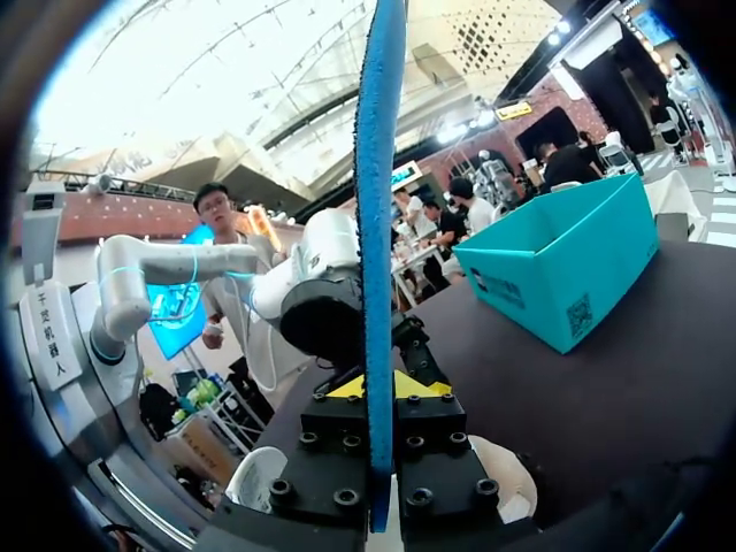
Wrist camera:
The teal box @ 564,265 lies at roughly 215 mm from the camera.
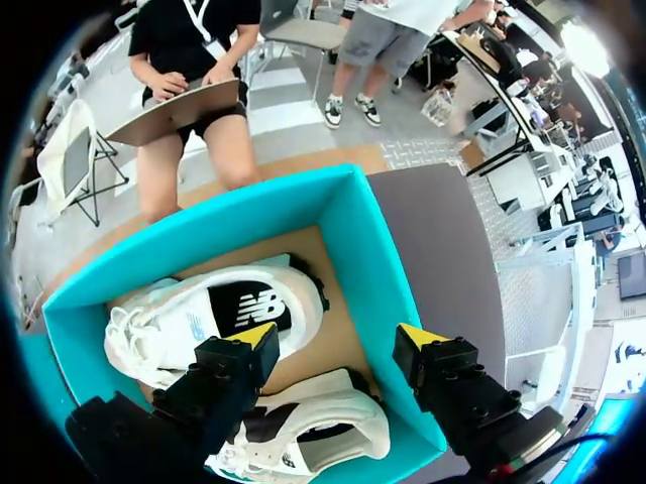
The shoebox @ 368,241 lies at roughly 147 mm from the camera.
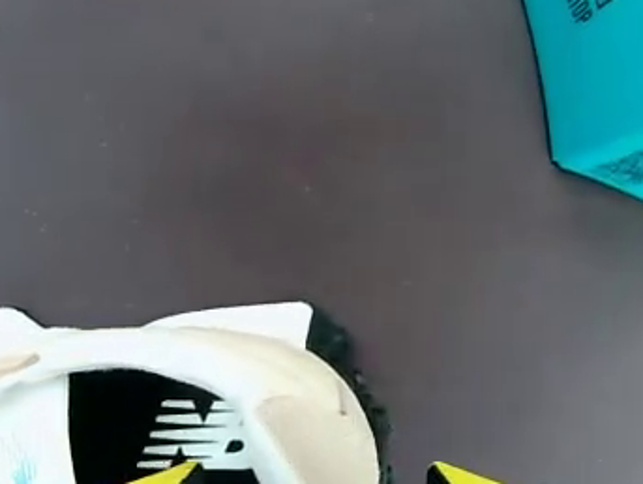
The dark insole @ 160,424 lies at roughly 122 mm from the camera.
